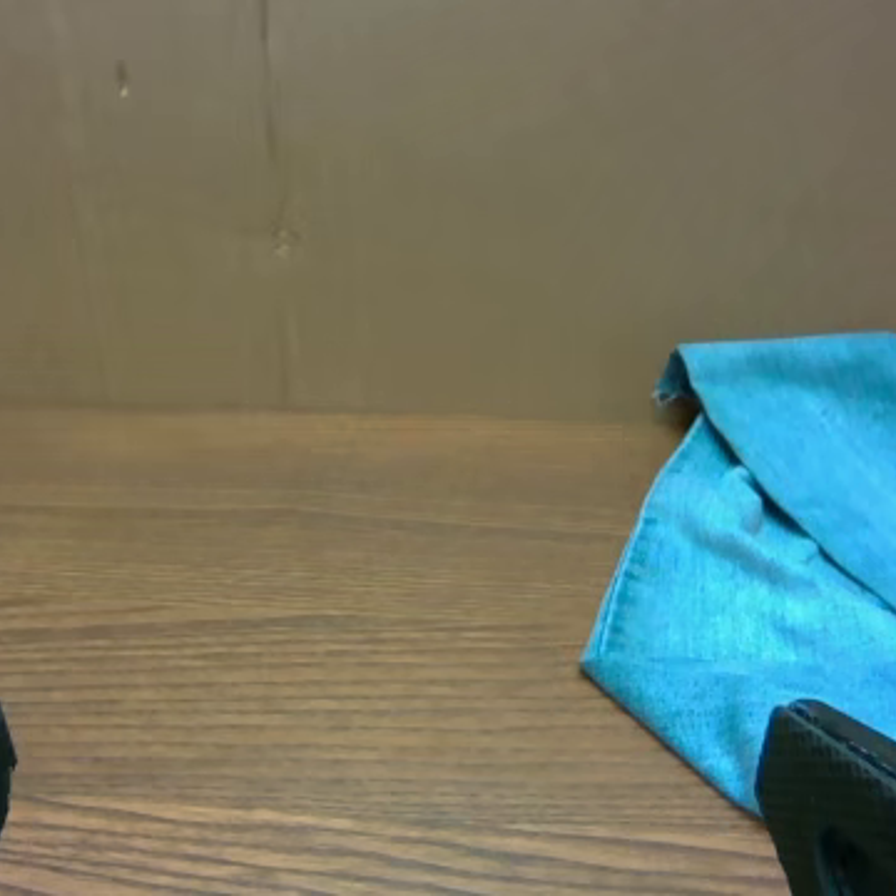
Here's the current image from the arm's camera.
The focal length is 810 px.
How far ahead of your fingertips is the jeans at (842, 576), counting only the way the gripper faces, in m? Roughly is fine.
0.29 m

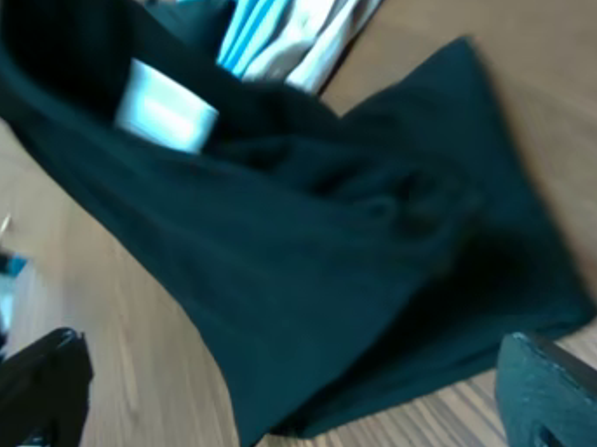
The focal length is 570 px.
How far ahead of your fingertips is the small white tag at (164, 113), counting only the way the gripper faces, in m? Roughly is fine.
0.10 m

